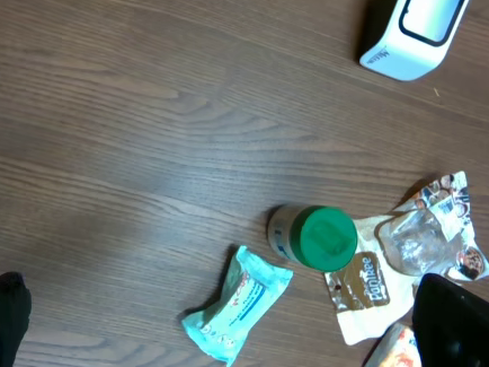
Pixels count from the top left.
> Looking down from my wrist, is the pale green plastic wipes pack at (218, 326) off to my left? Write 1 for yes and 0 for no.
0
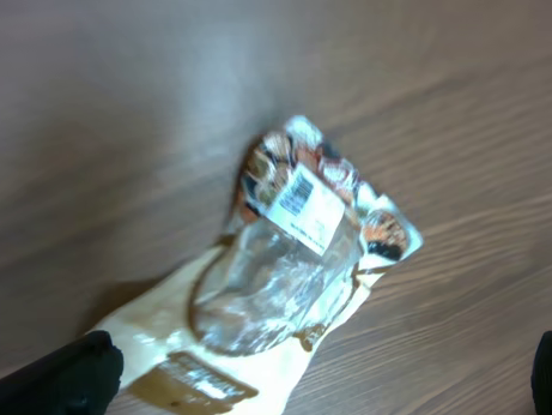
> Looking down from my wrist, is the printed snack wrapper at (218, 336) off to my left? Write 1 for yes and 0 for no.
1
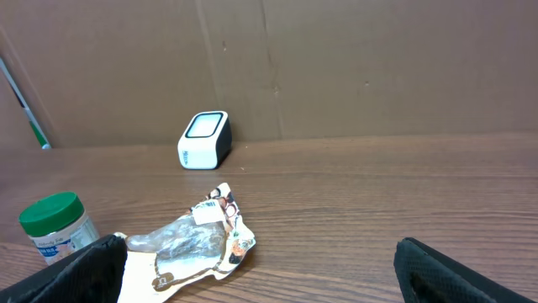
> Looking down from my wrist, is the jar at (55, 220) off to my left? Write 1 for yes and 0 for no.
1
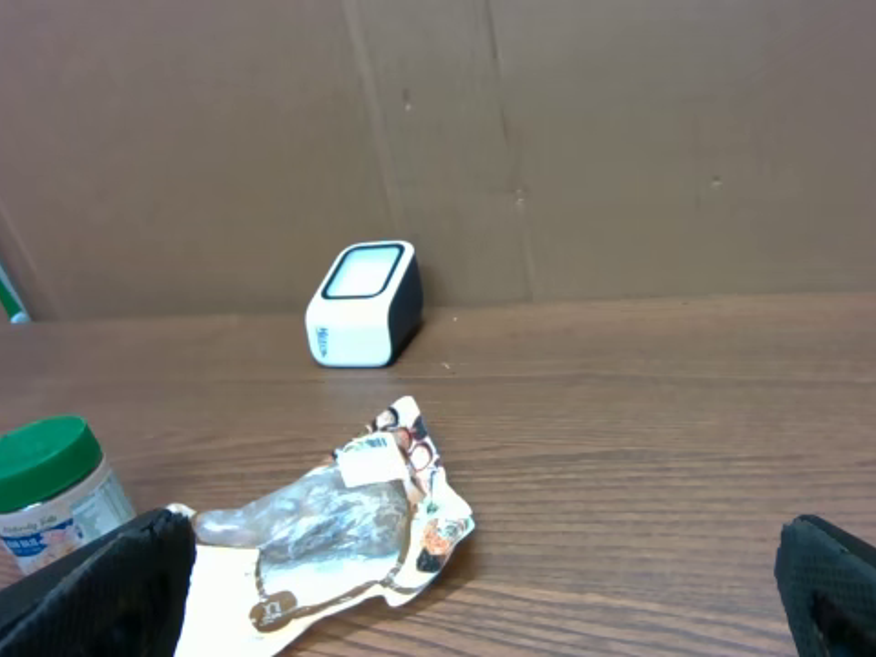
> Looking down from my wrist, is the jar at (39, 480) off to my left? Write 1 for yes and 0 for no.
1
